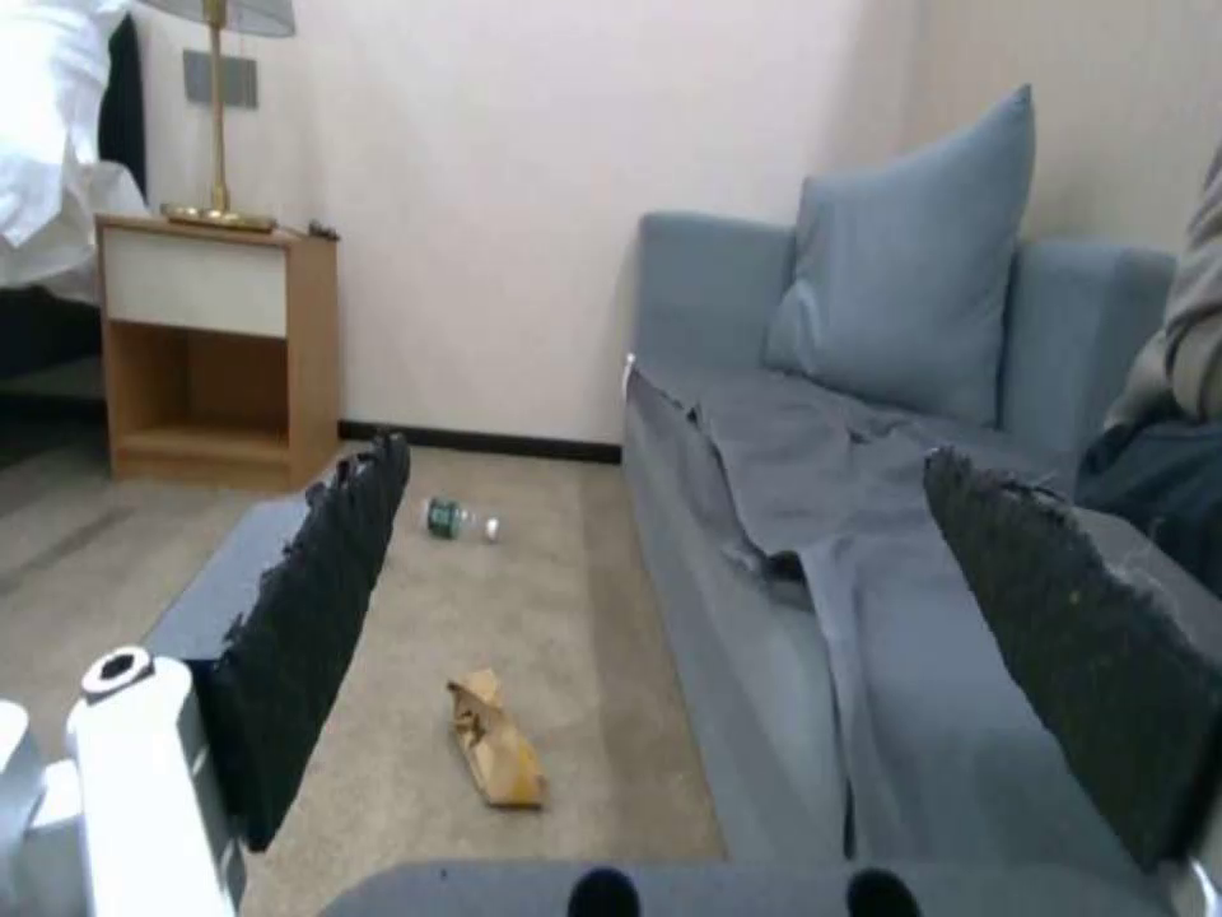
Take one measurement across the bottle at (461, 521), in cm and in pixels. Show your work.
Real size ~ 16.8 cm
Edges: (421, 514), (498, 529)
Apparent size = sqrt((498 - 421)**2 + (529 - 514)**2) = 78 px
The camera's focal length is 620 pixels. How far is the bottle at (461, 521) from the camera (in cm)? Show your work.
Depth = focal length * real size / apparent size = 620 * 16.8 / 78 = 133.5 cm
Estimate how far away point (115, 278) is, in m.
1.321
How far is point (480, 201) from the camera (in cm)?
175.4
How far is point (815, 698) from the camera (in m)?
0.445
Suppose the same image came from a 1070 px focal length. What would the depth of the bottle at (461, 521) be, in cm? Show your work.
Depth = focal length * real size / apparent size = 1070 * 16.8 / 78 = 230.5 cm
